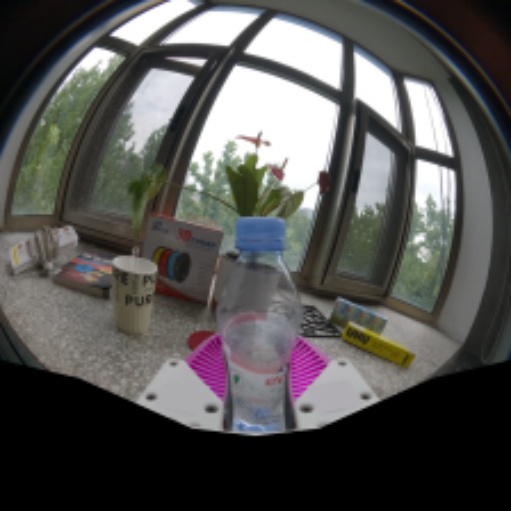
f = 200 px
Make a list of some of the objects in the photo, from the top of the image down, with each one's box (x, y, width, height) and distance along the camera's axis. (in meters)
potted plant: [128, 132, 200, 171], 0.445 m
white box: [141, 214, 83, 89], 0.501 m
white paper cup: [112, 256, 45, 77], 0.278 m
black lattice object: [301, 306, 39, 32], 0.583 m
yellow glue box: [342, 322, 73, 45], 0.494 m
red round object: [187, 331, 27, 20], 0.369 m

